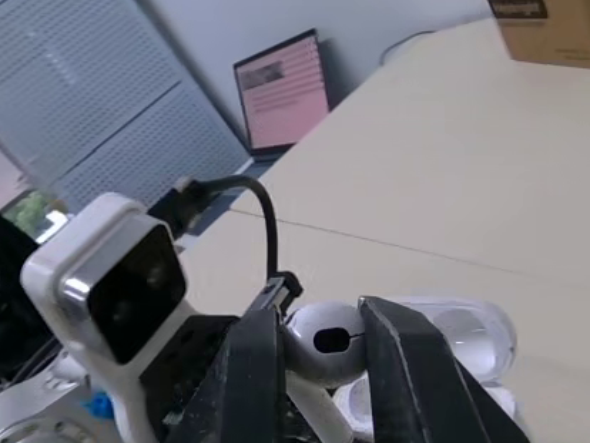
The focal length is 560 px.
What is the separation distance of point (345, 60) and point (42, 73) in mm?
696

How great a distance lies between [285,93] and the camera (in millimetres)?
1143

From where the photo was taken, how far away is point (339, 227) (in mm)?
549

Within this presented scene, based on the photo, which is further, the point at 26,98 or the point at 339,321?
the point at 26,98

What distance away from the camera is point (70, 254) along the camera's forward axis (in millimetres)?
176

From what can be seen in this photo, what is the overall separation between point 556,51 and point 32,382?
1.748ft

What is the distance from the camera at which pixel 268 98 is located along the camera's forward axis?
1.199m

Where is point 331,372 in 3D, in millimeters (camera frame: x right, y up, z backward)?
(6, -26, -95)

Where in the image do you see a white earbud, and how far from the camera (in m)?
(324, 339), 0.095 m

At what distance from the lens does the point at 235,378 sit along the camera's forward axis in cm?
7.1

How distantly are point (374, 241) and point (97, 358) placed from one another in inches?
13.39

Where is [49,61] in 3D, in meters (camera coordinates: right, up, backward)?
(-0.556, 0.358, -1.267)

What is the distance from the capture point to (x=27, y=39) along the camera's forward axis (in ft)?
4.073

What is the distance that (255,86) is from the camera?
1219 mm

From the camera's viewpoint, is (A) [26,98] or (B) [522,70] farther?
(A) [26,98]

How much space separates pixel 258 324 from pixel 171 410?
0.139 m

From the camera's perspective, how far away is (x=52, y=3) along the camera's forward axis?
1.258 m

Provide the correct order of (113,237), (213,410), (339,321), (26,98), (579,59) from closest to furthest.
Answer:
1. (213,410)
2. (339,321)
3. (113,237)
4. (579,59)
5. (26,98)
